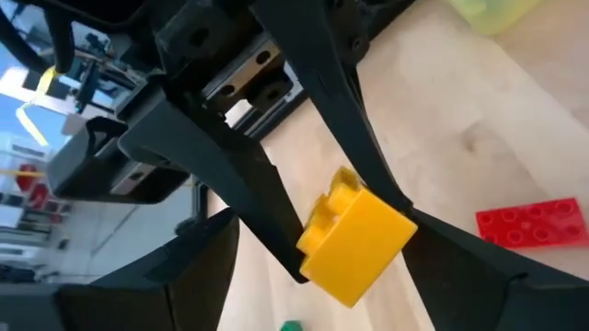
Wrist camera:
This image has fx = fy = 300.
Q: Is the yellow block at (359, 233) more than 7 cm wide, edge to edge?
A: no
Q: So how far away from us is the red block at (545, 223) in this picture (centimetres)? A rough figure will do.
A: 21
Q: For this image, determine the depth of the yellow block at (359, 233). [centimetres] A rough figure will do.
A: 9
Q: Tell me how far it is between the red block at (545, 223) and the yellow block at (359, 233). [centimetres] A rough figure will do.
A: 20
